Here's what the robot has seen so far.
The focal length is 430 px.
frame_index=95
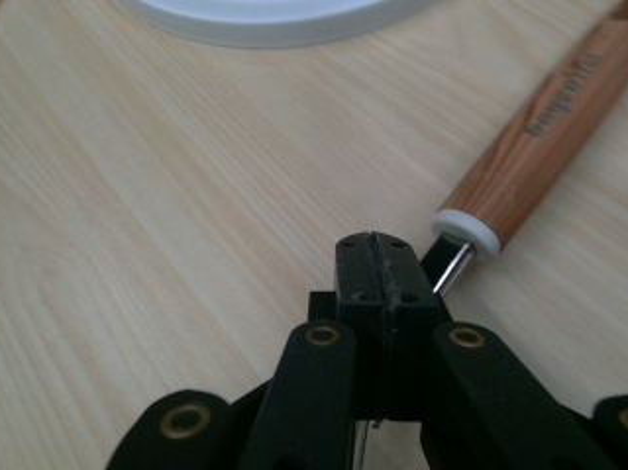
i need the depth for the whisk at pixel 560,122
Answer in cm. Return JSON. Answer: {"estimate_cm": 12.3}
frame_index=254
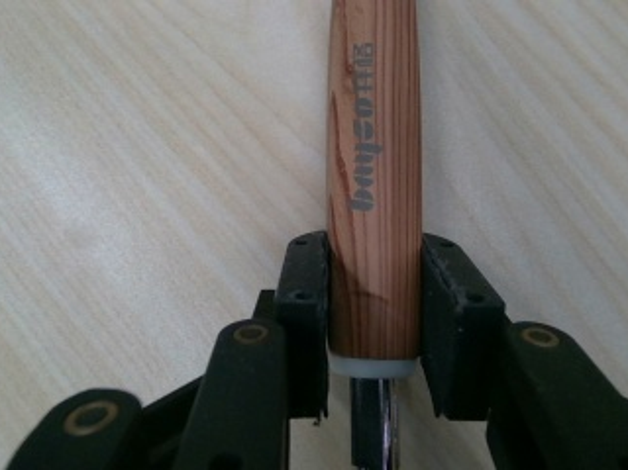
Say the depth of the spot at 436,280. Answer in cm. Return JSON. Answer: {"estimate_cm": 7.6}
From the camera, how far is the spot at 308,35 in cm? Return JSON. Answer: {"estimate_cm": 11.7}
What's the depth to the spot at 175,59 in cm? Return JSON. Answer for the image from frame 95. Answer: {"estimate_cm": 17.2}
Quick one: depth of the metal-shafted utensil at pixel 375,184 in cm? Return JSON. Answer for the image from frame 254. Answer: {"estimate_cm": 8.3}
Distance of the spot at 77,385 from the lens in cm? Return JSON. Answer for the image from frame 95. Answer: {"estimate_cm": 13.1}
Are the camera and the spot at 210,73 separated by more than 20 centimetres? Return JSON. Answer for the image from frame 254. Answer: {"estimate": false}
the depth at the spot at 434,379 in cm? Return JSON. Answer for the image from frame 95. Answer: {"estimate_cm": 6.9}
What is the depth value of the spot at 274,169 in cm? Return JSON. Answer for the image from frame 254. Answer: {"estimate_cm": 11.5}
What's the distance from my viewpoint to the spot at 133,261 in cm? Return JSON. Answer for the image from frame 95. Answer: {"estimate_cm": 14.3}
